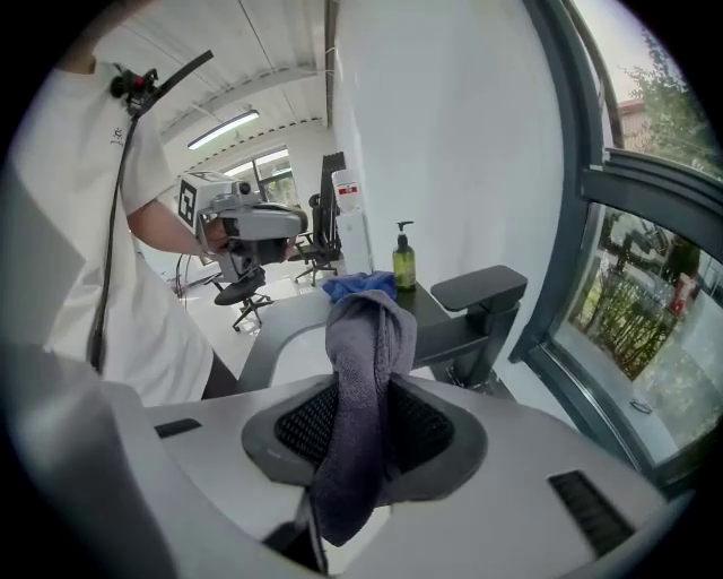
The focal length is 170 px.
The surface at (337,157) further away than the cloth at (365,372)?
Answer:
yes
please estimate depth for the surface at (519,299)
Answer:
134 mm
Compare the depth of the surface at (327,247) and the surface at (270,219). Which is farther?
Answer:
the surface at (327,247)
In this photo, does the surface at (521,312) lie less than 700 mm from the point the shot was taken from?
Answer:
yes
